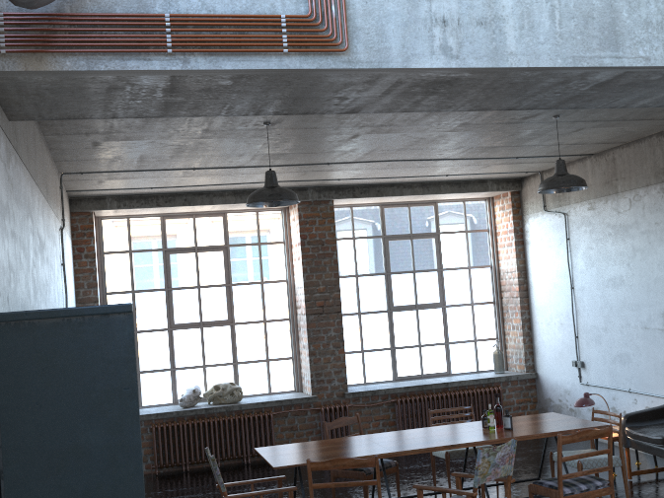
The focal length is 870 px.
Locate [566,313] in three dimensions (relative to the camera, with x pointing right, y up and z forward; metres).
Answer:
(3.40, -0.93, 12.60)

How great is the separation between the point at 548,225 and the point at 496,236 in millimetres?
1507

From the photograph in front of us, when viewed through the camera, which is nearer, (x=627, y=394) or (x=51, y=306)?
(x=51, y=306)

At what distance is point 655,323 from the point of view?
10515 millimetres

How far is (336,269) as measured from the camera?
42.8 ft

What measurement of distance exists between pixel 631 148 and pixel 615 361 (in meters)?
2.80

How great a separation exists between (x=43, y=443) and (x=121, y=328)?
55 centimetres

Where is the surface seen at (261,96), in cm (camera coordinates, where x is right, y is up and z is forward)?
(-40, 87, 499)

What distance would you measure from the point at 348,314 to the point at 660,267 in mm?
5097

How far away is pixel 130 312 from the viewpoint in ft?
12.0

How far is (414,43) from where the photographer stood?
4.62 metres

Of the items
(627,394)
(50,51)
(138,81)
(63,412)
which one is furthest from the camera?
(627,394)

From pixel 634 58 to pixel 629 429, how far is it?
557 cm

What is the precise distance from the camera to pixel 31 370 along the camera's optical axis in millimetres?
3549

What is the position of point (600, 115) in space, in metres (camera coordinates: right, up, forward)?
(2.75, 1.37, 8.94)

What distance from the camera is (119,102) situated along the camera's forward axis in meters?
4.88

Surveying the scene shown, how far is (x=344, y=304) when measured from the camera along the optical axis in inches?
545

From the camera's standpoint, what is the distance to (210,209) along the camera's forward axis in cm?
1314

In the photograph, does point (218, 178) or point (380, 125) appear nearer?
point (380, 125)

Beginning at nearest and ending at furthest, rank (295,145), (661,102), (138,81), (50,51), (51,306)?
(50,51) < (138,81) < (661,102) < (51,306) < (295,145)

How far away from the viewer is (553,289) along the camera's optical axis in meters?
13.0

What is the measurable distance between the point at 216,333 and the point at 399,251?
320 centimetres
